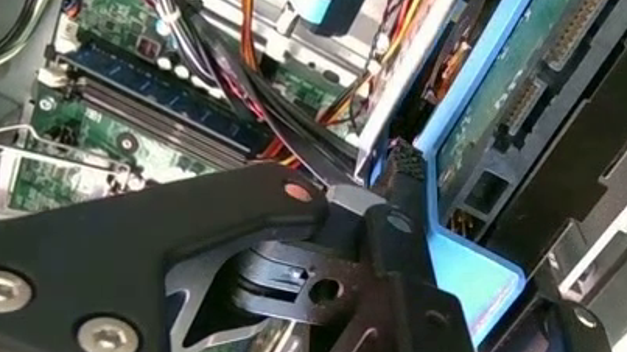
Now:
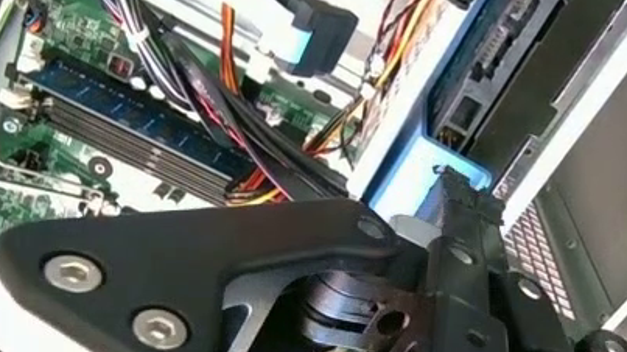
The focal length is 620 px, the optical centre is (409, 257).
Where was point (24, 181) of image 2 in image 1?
[57, 154]
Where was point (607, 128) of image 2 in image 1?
hidden
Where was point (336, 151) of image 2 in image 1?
[346, 123]
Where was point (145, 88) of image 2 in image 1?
[171, 67]
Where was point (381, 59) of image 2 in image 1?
[387, 38]
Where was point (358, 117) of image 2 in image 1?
[363, 94]
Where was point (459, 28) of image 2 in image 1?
[453, 3]
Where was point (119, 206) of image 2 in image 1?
[143, 179]
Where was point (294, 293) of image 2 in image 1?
moved
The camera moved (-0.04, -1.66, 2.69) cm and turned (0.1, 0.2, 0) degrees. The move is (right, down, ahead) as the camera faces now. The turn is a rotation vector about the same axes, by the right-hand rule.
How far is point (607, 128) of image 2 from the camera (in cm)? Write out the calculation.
Match in image 1: hidden, so can't triangulate
Estimated depth ≈ 27.7 cm
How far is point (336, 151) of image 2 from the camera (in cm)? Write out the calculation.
Match in image 1: (346, 123)
Lens distortion: small
With the camera's turn undone = (346, 123) rotated by (-0.1, -0.2, 0) degrees = (344, 124)
Shift in y = 124 − 151 = -27 px
Pixels from centre = 124 − 257 = -133 px
Depth = (focal length × move down − pixels from centre × move ahead) / shift = (620 × (-1.66) − (-133) × 2.69) / (-27) = (-1029.2 − (-357.77)) / (-27) = -671.43 / (-27) = 24.9 cm
